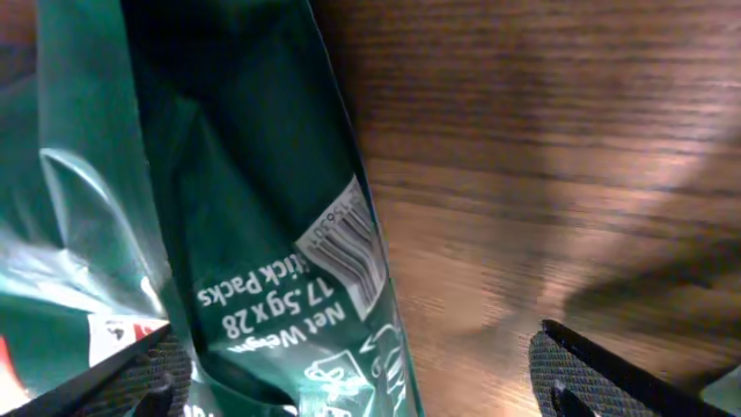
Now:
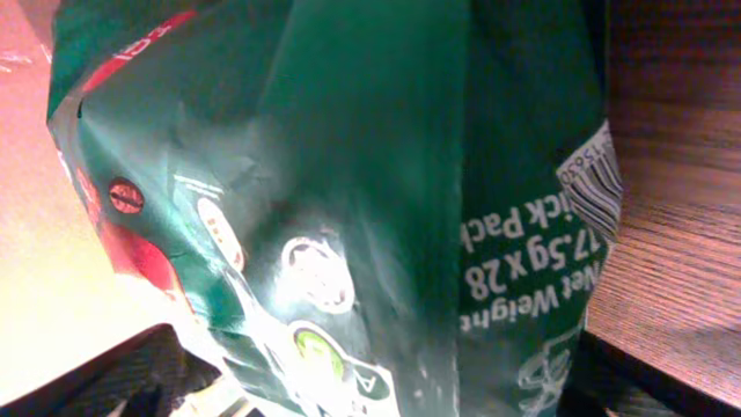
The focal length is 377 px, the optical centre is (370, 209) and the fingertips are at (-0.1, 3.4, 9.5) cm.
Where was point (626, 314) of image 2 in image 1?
[431, 326]
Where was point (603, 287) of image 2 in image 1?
[410, 307]
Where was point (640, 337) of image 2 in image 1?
[444, 343]
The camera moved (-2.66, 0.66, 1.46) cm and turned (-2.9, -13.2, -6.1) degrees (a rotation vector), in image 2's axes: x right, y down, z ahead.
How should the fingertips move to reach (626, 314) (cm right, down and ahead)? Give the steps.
In image 1: (431, 326)
Lens distortion: small
Corrected for the turn = (431, 326) rotated by (2.9, 13.2, 6.1) degrees = (511, 323)
Disparity in x = 511 − 626 = -115 px
Pixels from centre = 511 − 370 = 141 px
Depth = (focal length × move right − pixels from centre × move ahead) ÷ disparity = (377 × (-2.66) − 141 × 1.46) ÷ (-115) = (-1002.82 − 205.86) ÷ (-115) = -1208.68 ÷ (-115) = 10.5 cm
Right of the camera = (x − centre x) × depth ÷ focal length = (626 − 370) × 10.5 ÷ 377 = 7.1 cm
Down from the camera = (y − centre y) × depth ÷ focal length = (314 − 209) × 10.5 ÷ 377 = 2.9 cm
Offset = (right, down, depth) − fingertips = (7.1, 2.9, 10.5) − (-0.1, 3.4, 9.5) = (7.2, -0.5, 1.0) cm
Is that point where the fingertips would close? no
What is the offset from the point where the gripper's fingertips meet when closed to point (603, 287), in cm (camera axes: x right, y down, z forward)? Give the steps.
In image 1: (410, 307)
Lens distortion: small
Corrected for the turn = (410, 307) rotated by (2.9, 13.2, 6.1) degrees = (490, 300)
Disparity in x = 490 − 603 = -113 px
Pixels from centre = 490 − 370 = 120 px
Depth = (focal length × move right − pixels from centre × move ahead) ÷ disparity = (377 × (-2.66) − 120 × 1.46) ÷ (-113) = (-1002.82 − 175.2) ÷ (-113) = -1178.02 ÷ (-113) = 10.4 cm
Right of the camera = (x − centre x) × depth ÷ focal length = (603 − 370) × 10.4 ÷ 377 = 6.4 cm
Down from the camera = (y − centre y) × depth ÷ focal length = (287 − 209) × 10.4 ÷ 377 = 2.2 cm
Offset = (right, down, depth) − fingertips = (6.4, 2.2, 10.4) − (-0.1, 3.4, 9.5) = (6.5, -1.2, 0.9) cm
Is that point where the fingertips would close? no
